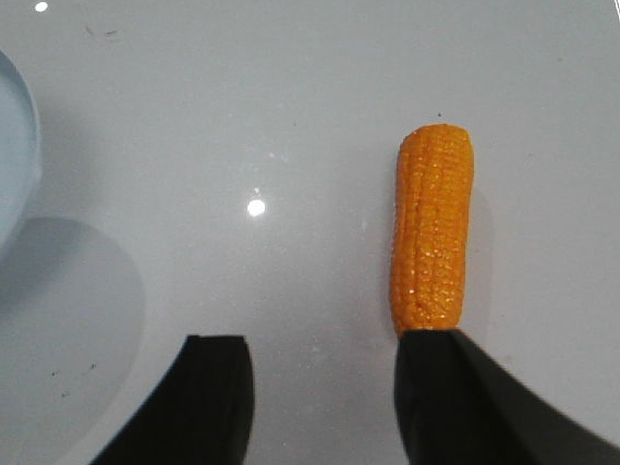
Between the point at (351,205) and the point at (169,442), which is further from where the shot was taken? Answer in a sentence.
Ranking the point at (169,442) and the point at (351,205) by depth, the farther comes out as the point at (351,205).
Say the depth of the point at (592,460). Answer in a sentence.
Relative to the camera, the point at (592,460) sits at a depth of 7.2 centimetres.
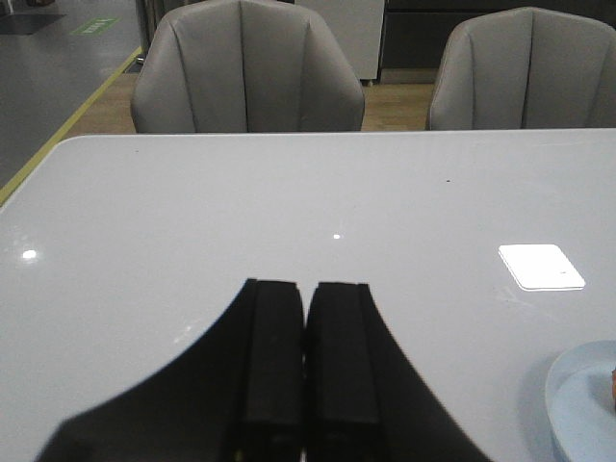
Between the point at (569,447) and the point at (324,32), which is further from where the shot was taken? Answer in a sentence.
Ranking the point at (324,32) and the point at (569,447) by depth, the farther comes out as the point at (324,32).
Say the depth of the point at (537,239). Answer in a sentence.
Relative to the camera, the point at (537,239) sits at a depth of 59.2 centimetres.
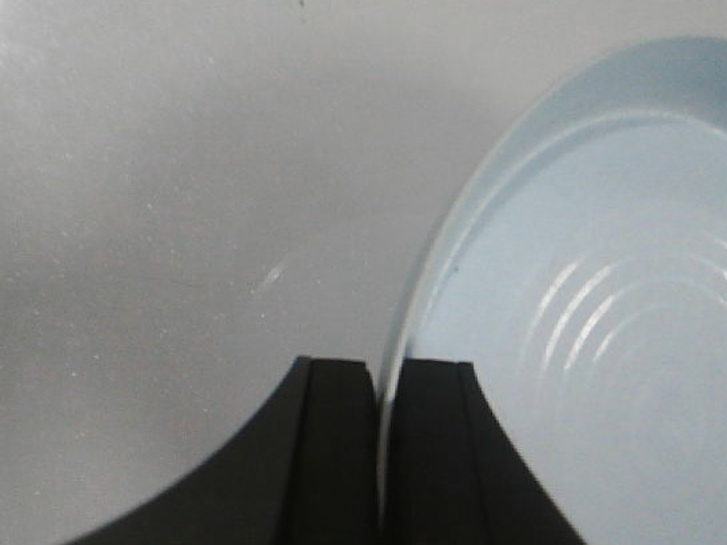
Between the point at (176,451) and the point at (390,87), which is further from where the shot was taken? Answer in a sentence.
Ranking the point at (390,87) and the point at (176,451) by depth, the farther comes out as the point at (390,87).
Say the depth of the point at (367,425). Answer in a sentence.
Relative to the camera, the point at (367,425) sits at a depth of 9.6 centimetres.
